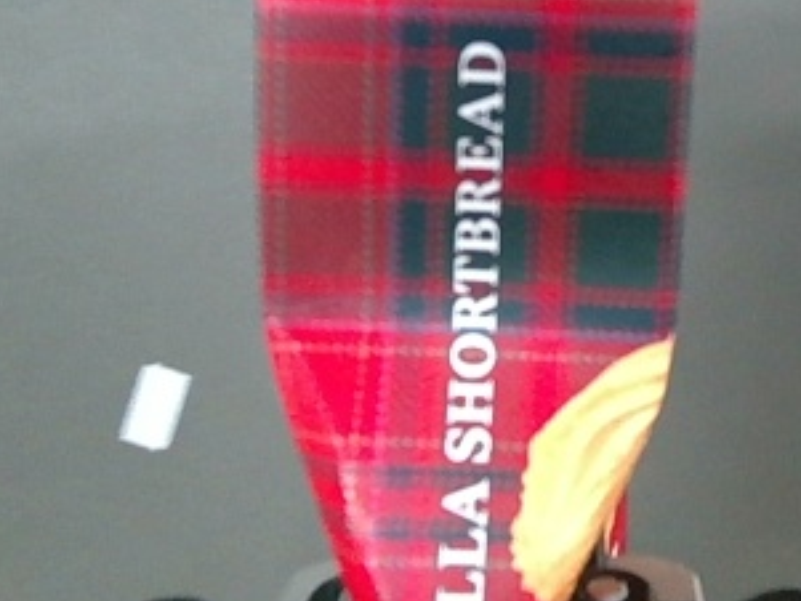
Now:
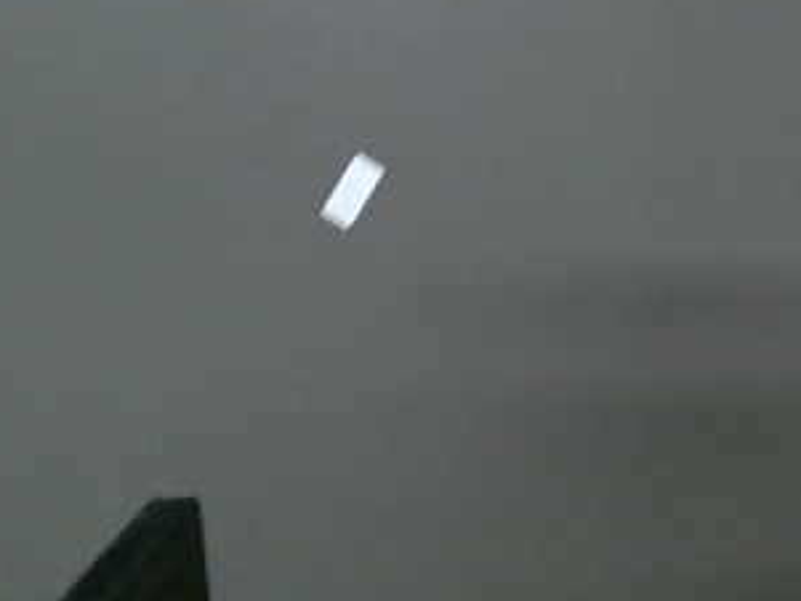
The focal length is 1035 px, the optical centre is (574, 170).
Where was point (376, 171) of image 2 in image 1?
[179, 381]
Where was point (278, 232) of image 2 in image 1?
[76, 471]
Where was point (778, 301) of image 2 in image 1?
[707, 441]
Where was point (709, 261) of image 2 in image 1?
hidden
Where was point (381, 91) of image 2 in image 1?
[160, 282]
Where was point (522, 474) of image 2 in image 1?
out of view
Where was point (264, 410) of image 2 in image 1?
out of view
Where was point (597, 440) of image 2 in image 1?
out of view
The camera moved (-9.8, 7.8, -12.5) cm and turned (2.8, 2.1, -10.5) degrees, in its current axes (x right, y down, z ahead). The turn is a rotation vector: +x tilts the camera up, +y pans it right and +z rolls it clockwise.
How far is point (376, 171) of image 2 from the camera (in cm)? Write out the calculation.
Match in image 1: (179, 381)
Lens distortion: small
With the camera's turn undone = (179, 381) rotated by (-2.8, -2.1, 10.5) degrees = (93, 356)
Disparity in x = 93 - 376 = -283 px
Pixels from centre = 93 - 574 = -481 px
Depth = (focal length * move right - pixels from centre * move ahead) / disparity = (1035 * (-9.8) - (-481) * (-12.5)) / (-283) = (-10143 - 6012.5) / (-283) = -16155.5 / (-283) = 57.1 cm
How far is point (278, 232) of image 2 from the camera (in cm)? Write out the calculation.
Match in image 1: (76, 471)
Lens distortion: small
With the camera's turn undone = (76, 471) rotated by (-2.8, -2.1, 10.5) degrees = (-32, 430)
Disparity in x = -32 - 278 = -310 px
Pixels from centre = -32 - 574 = -606 px
Depth = (focal length * move right - pixels from centre * move ahead) / disparity = (1035 * (-9.8) - (-606) * (-12.5)) / (-310) = (-10143 - 7575) / (-310) = -17718 / (-310) = 57.2 cm
